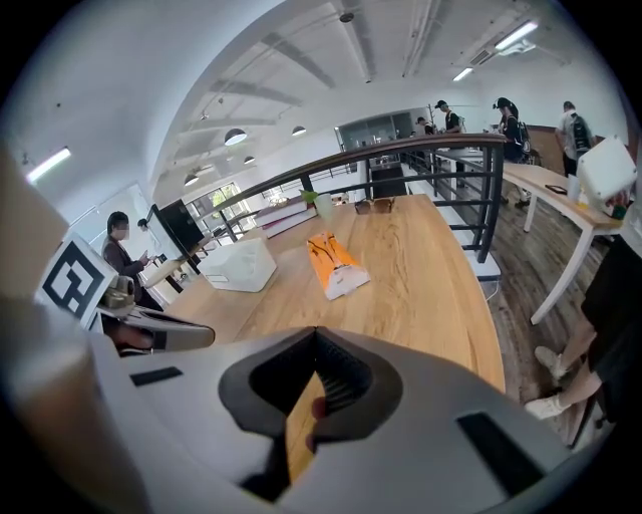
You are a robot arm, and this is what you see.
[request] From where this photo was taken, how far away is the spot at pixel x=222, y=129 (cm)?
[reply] The depth is 326.7 cm.
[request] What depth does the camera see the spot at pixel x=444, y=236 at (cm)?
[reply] Somewhere near 32.5 cm.
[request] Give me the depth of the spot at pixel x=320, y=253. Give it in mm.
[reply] Around 340 mm.
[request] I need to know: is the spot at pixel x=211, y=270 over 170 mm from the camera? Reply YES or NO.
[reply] YES
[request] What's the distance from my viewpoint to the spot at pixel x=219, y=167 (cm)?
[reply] It's roughly 439.5 cm from the lens.
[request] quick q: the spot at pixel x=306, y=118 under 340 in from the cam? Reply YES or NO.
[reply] YES
